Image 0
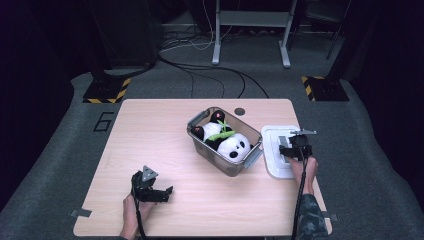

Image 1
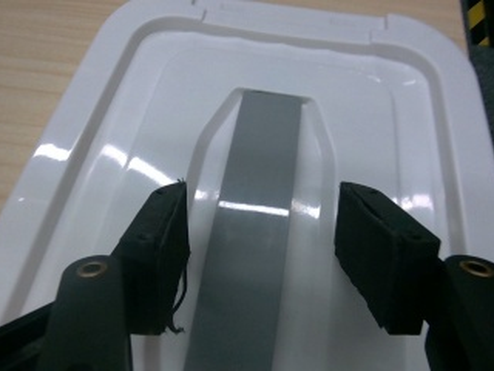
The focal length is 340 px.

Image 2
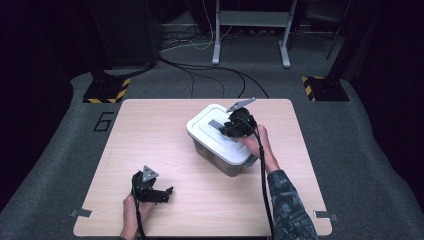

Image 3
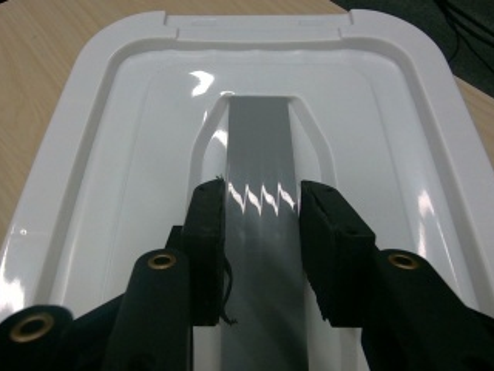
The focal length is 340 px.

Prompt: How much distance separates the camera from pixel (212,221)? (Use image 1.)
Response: 0.113 m

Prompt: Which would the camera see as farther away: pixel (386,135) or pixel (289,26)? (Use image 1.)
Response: pixel (289,26)

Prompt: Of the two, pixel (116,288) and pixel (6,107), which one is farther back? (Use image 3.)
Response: pixel (6,107)

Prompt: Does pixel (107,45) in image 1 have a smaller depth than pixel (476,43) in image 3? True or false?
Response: true

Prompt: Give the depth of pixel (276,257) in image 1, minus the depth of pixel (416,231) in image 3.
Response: -0.028 m

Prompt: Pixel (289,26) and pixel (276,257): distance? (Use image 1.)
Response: 0.109 m

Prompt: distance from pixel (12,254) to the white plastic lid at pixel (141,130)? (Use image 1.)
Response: 0.065 m

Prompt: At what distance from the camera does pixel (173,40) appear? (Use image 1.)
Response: 0.157 m

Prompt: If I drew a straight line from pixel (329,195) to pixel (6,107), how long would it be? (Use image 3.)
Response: 0.351 m

